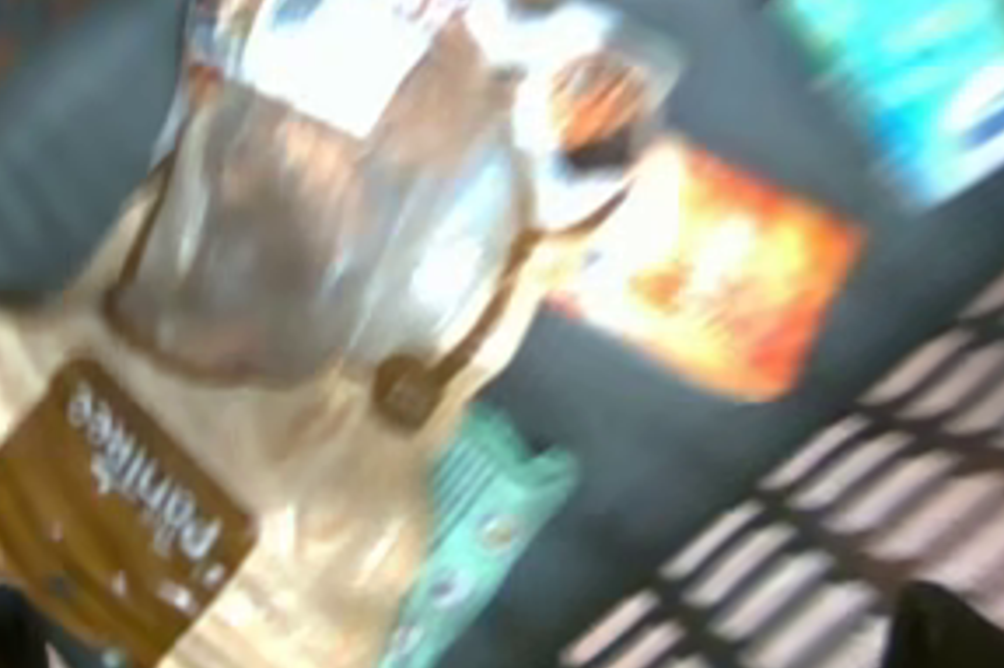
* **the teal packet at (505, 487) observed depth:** 31.3 centimeters.
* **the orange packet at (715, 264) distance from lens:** 31.1 centimeters.
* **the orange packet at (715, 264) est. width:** 6.4 centimeters.
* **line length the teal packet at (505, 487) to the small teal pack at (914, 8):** 17.2 centimeters.
